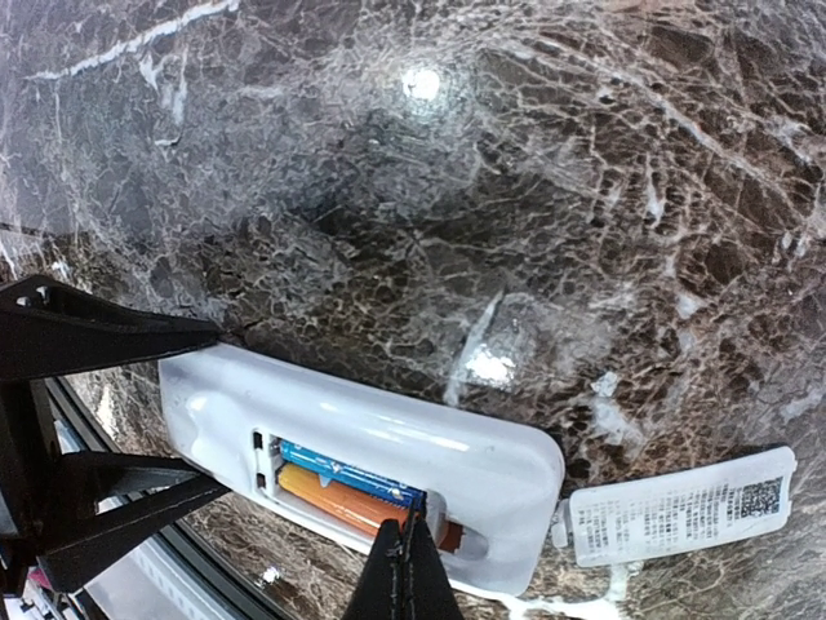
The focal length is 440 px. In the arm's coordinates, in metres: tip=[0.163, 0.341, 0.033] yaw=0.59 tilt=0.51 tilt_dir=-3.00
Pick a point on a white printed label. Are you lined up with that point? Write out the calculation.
White printed label: at (732, 500)
Spot straight below the gripper: (441, 483)
Offset right in the picture ~ 0.075 m
Offset up in the picture ~ 0.011 m (as if seen from straight overhead; perspective puts the point's pixel below the landing spot)
Picture right, in the arm's axes = (cos(yaw), sin(yaw)) = (cos(0.59), sin(0.59)) = (0.831, 0.556)
Picture up, in the arm's axes = (-sin(yaw), cos(yaw)) = (-0.556, 0.831)
Move = offset right * picture right + offset up * picture up = 0.075 * (0.831, 0.556) + 0.011 * (-0.556, 0.831) = (0.056, 0.051) m
Target = tip + move = (0.163, 0.341) + (0.056, 0.051) = (0.219, 0.392) m
Length of the move = sqrt(0.056**2 + 0.051**2) = 0.076 m
Lined up (within 0.02 m)? 0.076 >= 0.02, so no
